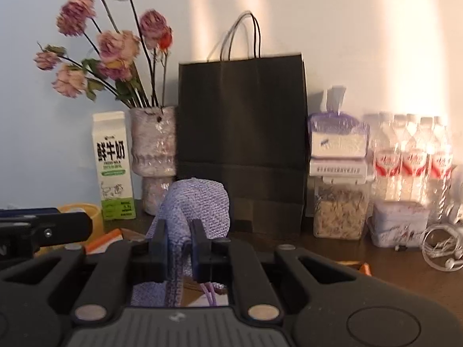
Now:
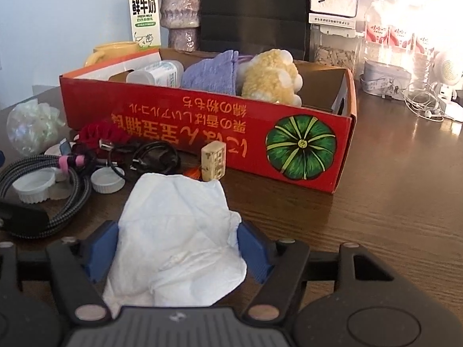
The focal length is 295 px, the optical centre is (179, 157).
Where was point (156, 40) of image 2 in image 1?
[127, 192]
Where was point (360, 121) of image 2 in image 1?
hidden
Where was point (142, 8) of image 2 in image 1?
[109, 153]
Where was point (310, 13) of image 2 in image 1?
[311, 160]
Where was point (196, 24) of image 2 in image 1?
[172, 172]
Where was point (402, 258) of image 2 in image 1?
out of view
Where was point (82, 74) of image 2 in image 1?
hidden
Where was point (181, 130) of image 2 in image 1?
out of view
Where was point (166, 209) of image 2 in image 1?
out of view
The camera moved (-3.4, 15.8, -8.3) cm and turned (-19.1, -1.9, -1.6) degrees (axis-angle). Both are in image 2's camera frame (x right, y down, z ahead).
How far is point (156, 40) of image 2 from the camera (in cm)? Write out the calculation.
In image 1: (127, 192)
Lens distortion: too large to triangulate
Depth ≈ 71.1 cm
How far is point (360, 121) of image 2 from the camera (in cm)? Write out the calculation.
In image 1: hidden, so can't triangulate
Depth ≈ 37.7 cm
